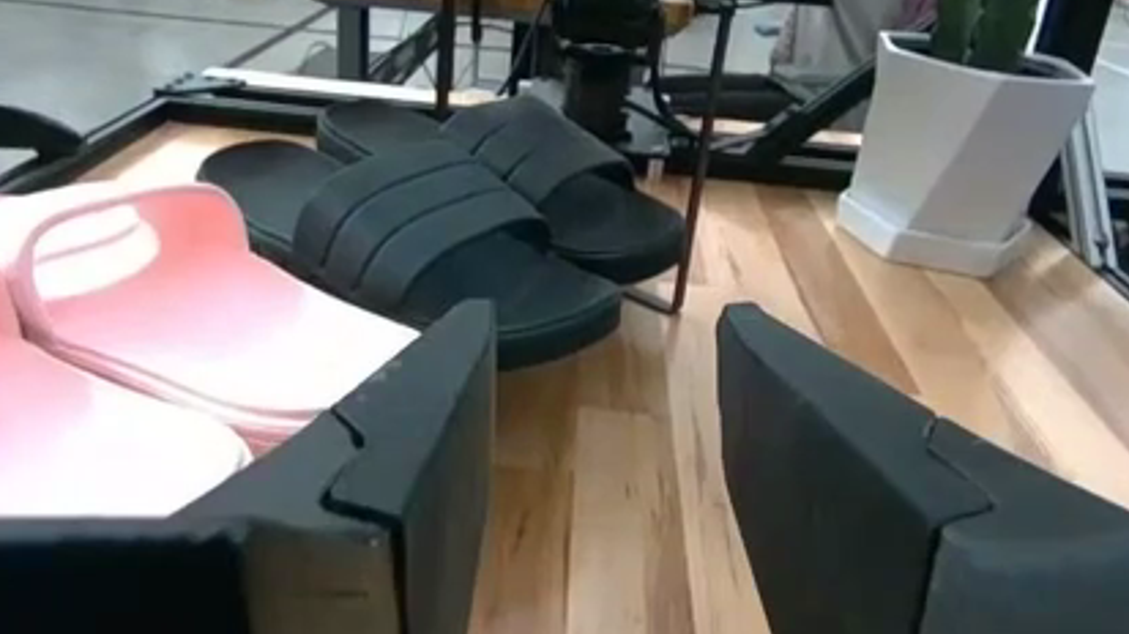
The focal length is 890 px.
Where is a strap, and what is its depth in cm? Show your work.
Position in the image: (414, 200)
Endpoints: (305, 266), (498, 180)
Size in the image = sqrt((498 - 305)**2 + (266 - 180)**2) = 211 px
Real size ~ 9.3 cm
Depth = focal length * real size / size in the image = 890 * 9.3 / 211 = 39.2 cm
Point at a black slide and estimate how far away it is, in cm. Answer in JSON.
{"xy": [616, 225], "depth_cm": 44.7}
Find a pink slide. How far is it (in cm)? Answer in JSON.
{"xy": [146, 296], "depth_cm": 33.1}
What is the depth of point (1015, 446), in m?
0.43
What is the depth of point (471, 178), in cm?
40.5
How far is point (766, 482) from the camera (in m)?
0.09
